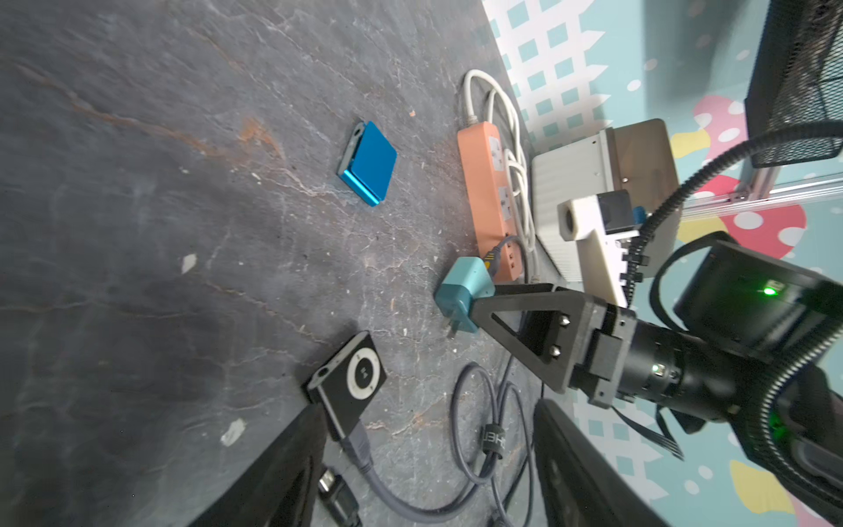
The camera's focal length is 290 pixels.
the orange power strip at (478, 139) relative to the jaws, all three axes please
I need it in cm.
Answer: right 5.4 centimetres; up 5.2 centimetres; forward 25.0 centimetres
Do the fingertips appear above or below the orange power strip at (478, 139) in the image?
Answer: below
